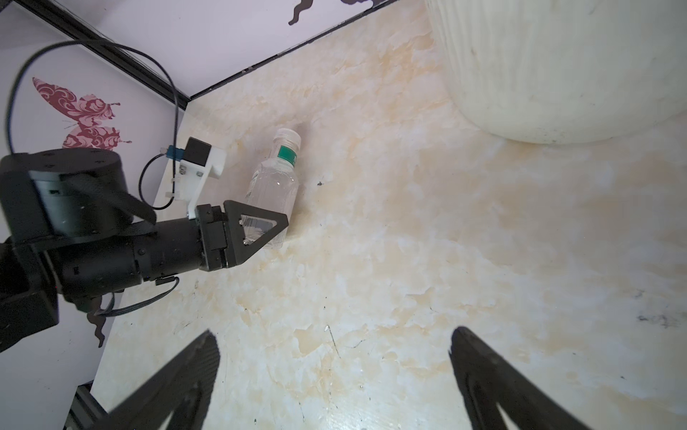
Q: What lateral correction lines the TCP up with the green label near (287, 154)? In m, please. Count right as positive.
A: -0.064
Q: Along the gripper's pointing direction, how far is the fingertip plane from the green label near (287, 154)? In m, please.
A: 0.287
